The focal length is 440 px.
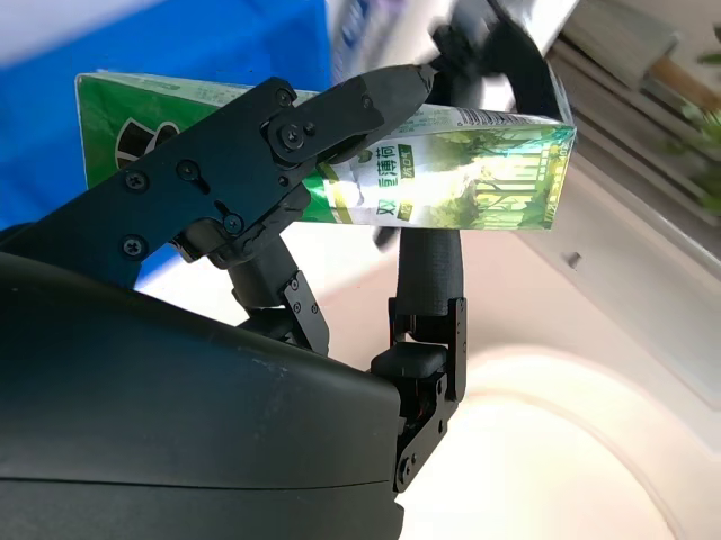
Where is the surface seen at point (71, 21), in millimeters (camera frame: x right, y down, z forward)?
(-173, -145, 255)

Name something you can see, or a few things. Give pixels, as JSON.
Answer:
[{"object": "green box", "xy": [451, 169]}]

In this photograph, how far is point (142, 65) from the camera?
0.877 ft

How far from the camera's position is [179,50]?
27.2 centimetres

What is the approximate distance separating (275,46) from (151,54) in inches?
3.18

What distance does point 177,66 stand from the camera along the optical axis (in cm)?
27.3

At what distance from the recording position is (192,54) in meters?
0.273

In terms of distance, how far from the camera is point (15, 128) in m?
0.251

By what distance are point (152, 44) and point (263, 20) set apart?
2.74 inches

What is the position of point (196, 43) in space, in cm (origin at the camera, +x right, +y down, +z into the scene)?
(-10.8, -14.2, 27.4)

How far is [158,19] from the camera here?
10.68 inches

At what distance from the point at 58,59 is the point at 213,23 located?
92 millimetres

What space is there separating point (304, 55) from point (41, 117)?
0.553ft

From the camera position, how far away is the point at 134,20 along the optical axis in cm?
26.7

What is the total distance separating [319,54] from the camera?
0.312m
